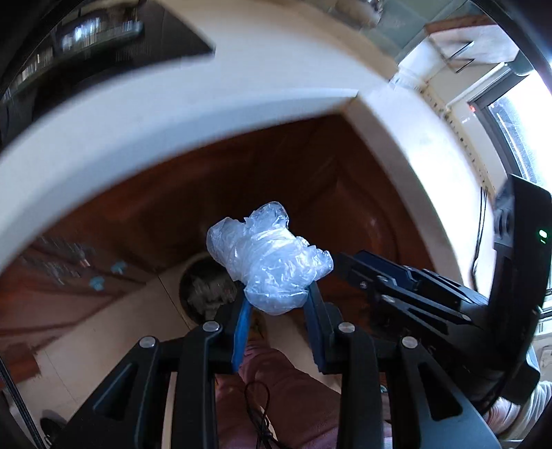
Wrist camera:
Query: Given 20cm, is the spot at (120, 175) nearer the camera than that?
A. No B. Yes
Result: B.
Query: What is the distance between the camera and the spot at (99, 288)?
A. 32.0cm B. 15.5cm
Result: A.
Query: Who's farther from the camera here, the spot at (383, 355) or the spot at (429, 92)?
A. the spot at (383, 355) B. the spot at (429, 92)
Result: B.
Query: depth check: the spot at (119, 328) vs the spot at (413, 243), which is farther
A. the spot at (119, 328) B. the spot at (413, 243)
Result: A.
